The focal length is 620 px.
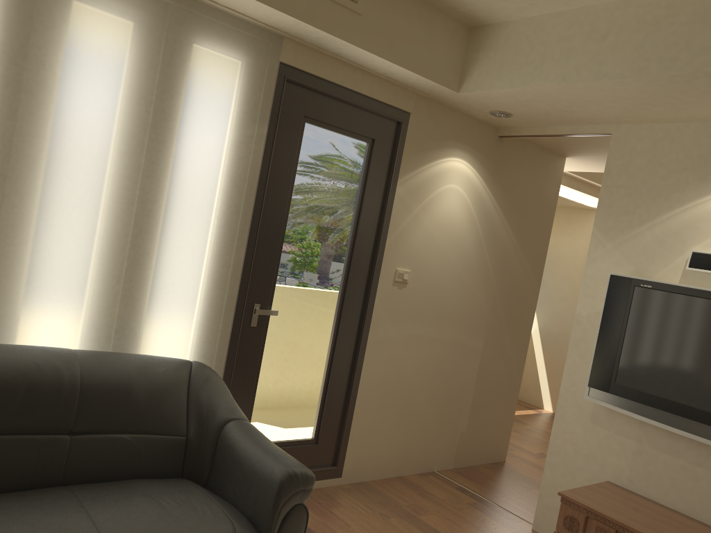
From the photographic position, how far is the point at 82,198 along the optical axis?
9.06ft

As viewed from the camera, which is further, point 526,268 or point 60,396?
point 526,268

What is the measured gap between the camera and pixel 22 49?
99.6 inches

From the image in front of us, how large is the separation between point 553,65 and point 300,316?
6.56ft

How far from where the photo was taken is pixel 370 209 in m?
3.89

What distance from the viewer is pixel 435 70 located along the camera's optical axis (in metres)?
3.62

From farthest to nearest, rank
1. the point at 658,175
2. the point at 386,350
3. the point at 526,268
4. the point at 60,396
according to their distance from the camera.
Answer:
the point at 526,268 > the point at 386,350 > the point at 658,175 > the point at 60,396

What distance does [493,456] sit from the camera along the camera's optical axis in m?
5.09

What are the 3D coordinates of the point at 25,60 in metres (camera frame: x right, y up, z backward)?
(-1.36, 0.85, -2.54)

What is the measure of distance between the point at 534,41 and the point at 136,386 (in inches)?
107

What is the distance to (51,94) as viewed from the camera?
2621 millimetres

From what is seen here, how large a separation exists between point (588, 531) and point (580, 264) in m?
4.76

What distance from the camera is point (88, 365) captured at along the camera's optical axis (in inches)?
101

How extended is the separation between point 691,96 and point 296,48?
6.66ft

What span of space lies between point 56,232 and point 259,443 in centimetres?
129

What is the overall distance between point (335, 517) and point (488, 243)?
7.38 ft

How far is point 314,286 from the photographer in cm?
375

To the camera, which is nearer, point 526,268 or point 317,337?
point 317,337

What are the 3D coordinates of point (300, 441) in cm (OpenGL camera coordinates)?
(-34, -109, -383)

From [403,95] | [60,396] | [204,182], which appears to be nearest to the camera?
[60,396]

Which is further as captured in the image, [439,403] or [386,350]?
[439,403]

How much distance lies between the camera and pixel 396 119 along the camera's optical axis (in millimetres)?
3876

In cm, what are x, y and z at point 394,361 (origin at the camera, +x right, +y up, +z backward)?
(27, -65, -420)
